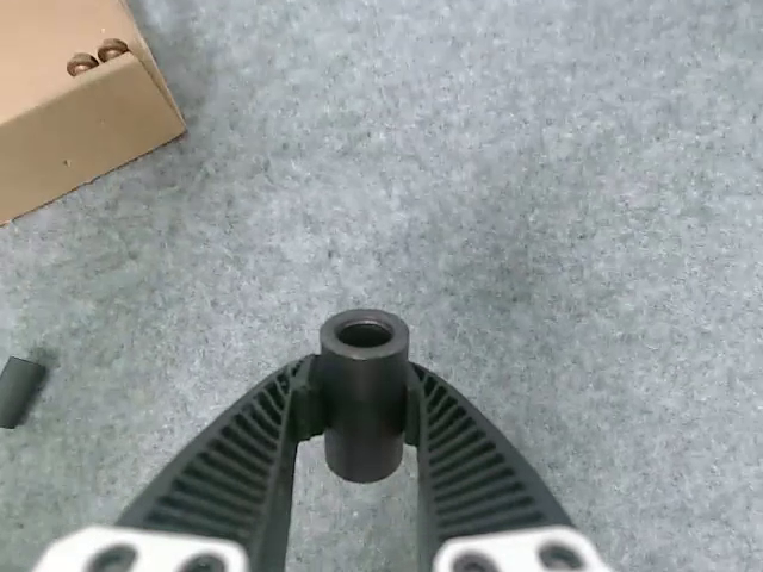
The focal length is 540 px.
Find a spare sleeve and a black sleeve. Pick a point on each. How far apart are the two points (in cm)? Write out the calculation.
Spare sleeve: at (19, 389), depth ≈ 27.6 cm
Black sleeve: at (364, 400), depth ≈ 12.0 cm
Difference across the image ≈ 18.7 cm
Depth difference = 27.6 - 12.0 = 15.6 cm
Straight-line distance = √(difference across the image² + depth difference²) = √(18.7² + 15.6²) = 24.4 cm
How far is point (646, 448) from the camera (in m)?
0.274
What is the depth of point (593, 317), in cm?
29.7
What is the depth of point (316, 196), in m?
0.324
